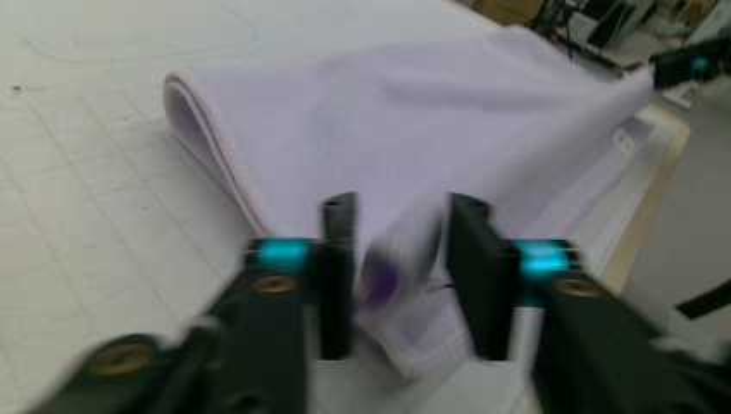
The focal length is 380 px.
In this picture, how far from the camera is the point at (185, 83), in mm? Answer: 157 millimetres, roughly.
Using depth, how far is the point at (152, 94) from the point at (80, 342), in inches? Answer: I'd say 6 inches.
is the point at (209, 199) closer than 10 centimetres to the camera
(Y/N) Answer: N.
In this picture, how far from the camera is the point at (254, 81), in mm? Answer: The depth is 191 millimetres.
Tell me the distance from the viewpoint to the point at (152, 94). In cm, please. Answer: Roughly 21 centimetres from the viewpoint.
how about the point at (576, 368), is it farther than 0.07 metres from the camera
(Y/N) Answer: N.
